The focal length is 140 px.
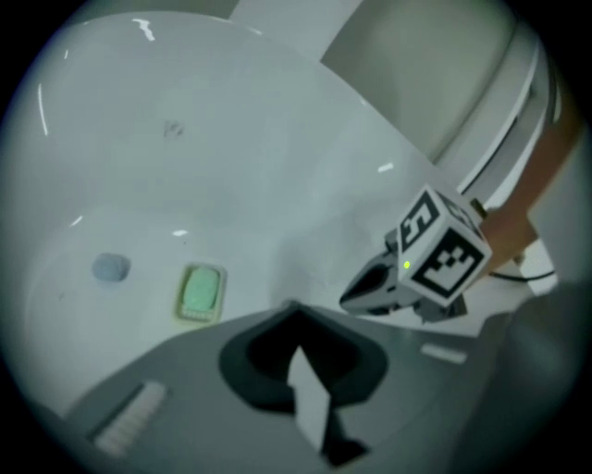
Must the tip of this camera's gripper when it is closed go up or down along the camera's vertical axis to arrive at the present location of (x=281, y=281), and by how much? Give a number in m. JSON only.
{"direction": "down", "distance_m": 0.061}

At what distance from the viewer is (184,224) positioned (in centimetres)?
26.6

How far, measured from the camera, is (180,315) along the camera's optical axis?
0.177 meters

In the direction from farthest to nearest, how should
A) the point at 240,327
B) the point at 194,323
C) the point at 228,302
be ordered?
the point at 228,302, the point at 194,323, the point at 240,327

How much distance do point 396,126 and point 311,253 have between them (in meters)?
0.617

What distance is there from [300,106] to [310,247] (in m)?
0.323

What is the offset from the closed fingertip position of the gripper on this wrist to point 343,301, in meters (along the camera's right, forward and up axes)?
(0.046, 0.037, -0.022)

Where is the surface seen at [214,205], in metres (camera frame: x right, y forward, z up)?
(-0.185, 0.282, 0.067)

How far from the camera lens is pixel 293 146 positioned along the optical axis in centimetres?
25.8

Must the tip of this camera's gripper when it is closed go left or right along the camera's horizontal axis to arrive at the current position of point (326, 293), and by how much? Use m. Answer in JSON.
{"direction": "right", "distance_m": 0.074}

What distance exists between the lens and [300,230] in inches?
14.59

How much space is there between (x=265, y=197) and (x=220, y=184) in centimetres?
10.2

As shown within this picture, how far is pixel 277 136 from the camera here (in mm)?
233

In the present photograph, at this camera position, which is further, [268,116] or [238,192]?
[238,192]

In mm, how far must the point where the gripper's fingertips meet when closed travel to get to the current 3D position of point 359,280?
76

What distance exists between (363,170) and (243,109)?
10.93 inches

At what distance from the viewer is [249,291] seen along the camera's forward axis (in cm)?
28.0

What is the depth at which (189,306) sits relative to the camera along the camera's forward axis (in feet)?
0.627

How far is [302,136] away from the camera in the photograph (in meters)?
0.243

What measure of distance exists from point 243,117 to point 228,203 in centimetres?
17.8

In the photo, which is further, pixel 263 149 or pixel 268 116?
pixel 263 149

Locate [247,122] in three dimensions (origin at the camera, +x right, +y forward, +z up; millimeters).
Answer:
(-85, 195, 196)

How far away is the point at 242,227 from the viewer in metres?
0.337

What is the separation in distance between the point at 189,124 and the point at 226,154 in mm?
87

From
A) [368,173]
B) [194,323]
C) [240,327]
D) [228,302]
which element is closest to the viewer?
[240,327]

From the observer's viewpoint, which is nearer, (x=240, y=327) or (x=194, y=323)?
(x=240, y=327)

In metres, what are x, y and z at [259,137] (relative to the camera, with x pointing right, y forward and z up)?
(-0.070, 0.225, 0.184)
